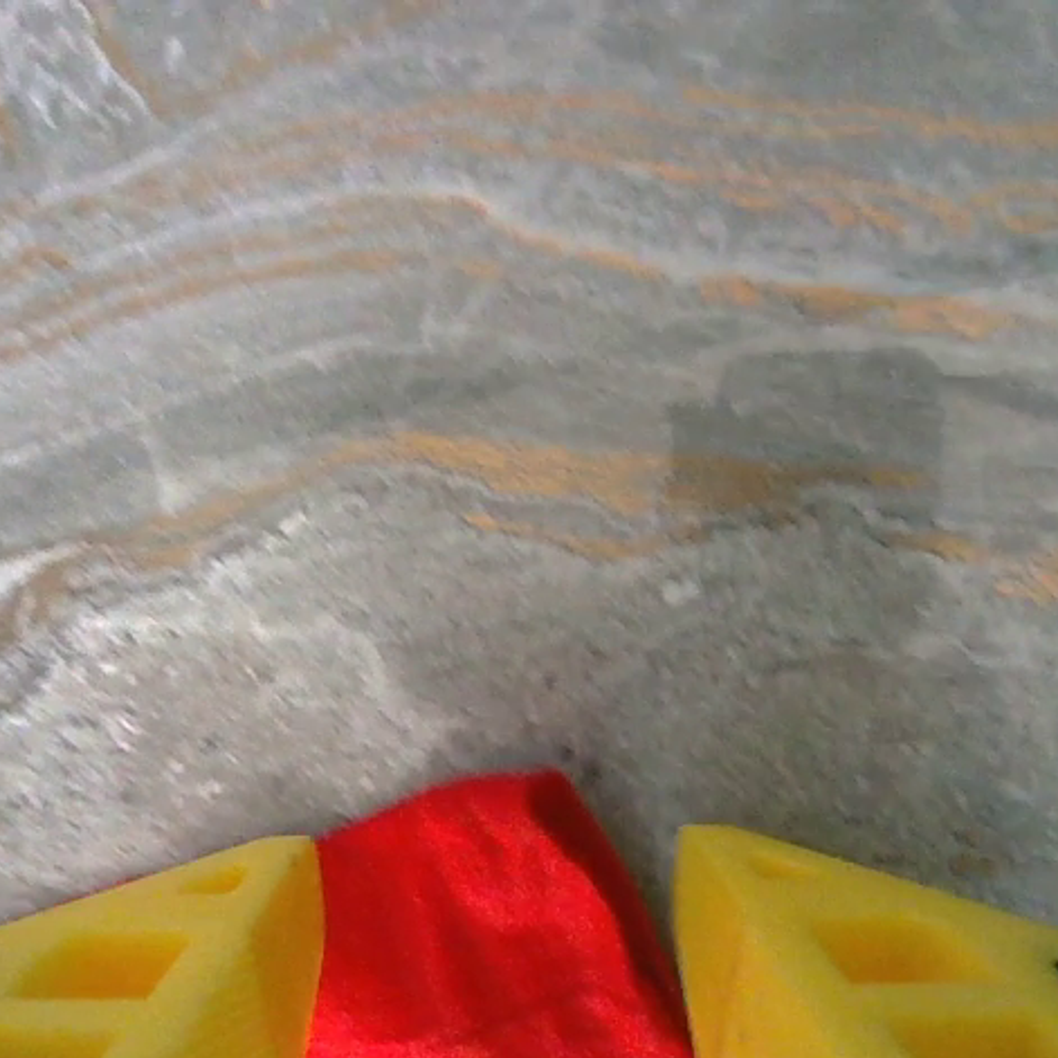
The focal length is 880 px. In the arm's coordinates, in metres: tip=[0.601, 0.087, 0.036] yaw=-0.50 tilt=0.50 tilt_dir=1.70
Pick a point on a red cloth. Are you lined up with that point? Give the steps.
Red cloth: pixel (493, 949)
Going straight down, the gripper lands at: (526, 835)
Gap right in the picture ~ -0.005 m
Gap up in the picture ~ -0.014 m
Picture right, in the arm's axes = (cos(yaw), sin(yaw)) = (cos(-0.50), sin(-0.50)) = (0.878, -0.479)
Picture up, in the arm's axes = (-sin(yaw), cos(yaw)) = (0.479, 0.878)
Move = gap right * picture right + gap up * picture up = -0.005 * (0.878, -0.479) + (-0.014) * (0.479, 0.878) = (-0.011, -0.010) m
Target = tip + move = (0.601, 0.087) + (-0.011, -0.010) = (0.590, 0.077) m
Distance to move = sqrt((-0.011)**2 + (-0.010)**2) = 0.015 m
Lined up (within 0.02 m)? 0.015 < 0.02, so yes
